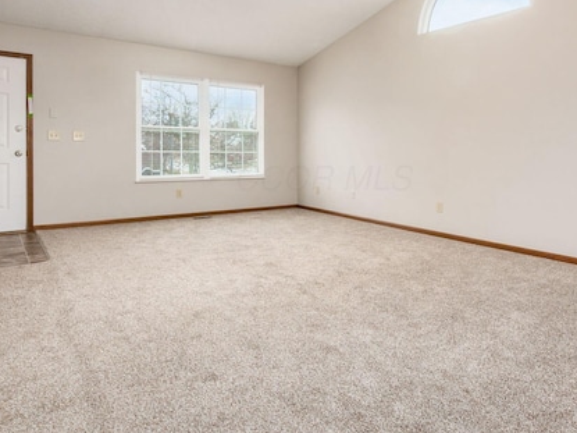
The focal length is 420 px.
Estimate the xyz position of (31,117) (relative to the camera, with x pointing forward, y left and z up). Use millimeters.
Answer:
(5120, 2994, 1182)

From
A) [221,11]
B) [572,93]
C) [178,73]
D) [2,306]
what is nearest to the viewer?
[2,306]

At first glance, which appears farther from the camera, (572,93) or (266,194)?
(266,194)

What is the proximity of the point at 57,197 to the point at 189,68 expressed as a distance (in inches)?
95.6

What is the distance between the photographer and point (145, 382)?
1866 mm

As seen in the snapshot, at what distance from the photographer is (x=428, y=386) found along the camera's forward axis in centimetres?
176

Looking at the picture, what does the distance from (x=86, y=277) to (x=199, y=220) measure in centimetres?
263

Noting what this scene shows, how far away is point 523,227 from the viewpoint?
3907 mm

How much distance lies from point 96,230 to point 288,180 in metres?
3.07

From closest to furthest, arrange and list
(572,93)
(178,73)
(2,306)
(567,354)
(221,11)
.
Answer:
1. (567,354)
2. (2,306)
3. (572,93)
4. (221,11)
5. (178,73)

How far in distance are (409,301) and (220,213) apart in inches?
166

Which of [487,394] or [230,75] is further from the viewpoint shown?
[230,75]

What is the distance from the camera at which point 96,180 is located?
220 inches

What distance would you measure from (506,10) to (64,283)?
4.52 metres

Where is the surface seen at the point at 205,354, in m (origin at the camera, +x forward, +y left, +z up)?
(2.09, 0.38, -0.64)

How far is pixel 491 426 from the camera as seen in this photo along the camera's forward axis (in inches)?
58.9

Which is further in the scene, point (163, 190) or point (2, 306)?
point (163, 190)

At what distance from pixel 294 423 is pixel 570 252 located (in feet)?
10.6

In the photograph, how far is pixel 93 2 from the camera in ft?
15.0

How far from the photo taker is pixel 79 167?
547 cm

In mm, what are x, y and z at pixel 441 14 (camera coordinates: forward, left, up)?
(4456, -1745, 2298)

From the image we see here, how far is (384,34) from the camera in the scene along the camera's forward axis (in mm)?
5181

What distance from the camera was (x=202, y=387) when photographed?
5.92 ft
